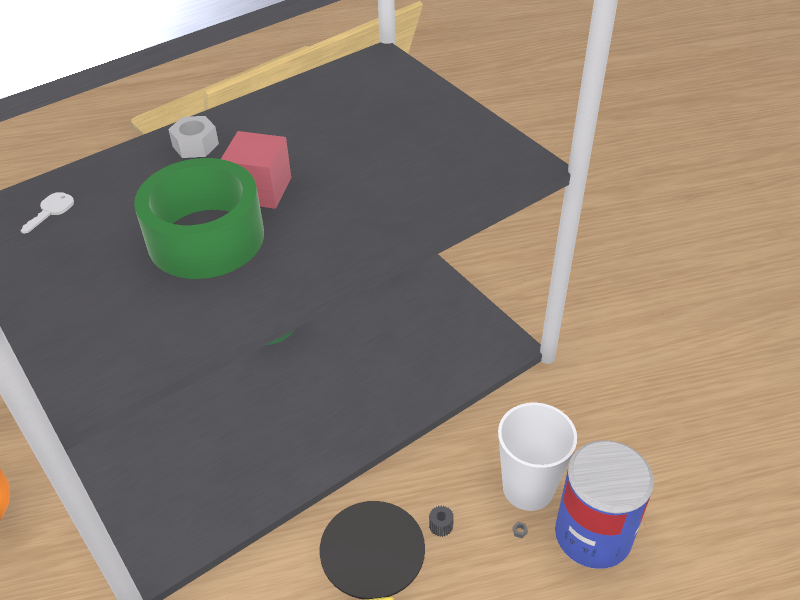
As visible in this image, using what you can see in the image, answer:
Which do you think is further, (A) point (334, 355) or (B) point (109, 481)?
(A) point (334, 355)

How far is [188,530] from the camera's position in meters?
0.83

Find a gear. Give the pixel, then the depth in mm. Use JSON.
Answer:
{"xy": [441, 521], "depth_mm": 827}

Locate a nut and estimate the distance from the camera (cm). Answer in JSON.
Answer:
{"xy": [193, 136], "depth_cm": 81.0}

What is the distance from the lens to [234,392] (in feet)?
3.11

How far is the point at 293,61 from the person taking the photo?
1076 millimetres

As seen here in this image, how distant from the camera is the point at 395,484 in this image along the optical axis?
34.56 inches

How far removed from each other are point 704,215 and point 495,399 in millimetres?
430

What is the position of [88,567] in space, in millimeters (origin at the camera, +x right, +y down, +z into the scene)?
(-296, 254, 821)

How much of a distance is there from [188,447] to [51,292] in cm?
26.3

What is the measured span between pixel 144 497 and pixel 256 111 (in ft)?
1.32

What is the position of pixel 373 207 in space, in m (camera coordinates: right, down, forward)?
(-0.024, -0.082, 0.766)

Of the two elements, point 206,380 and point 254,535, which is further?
point 206,380

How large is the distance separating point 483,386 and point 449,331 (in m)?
0.09

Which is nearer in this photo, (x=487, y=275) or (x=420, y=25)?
(x=487, y=275)

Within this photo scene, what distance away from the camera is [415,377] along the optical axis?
0.96 meters

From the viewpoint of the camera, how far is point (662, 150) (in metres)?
1.26

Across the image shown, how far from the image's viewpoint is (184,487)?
0.87m

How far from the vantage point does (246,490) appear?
2.829 ft
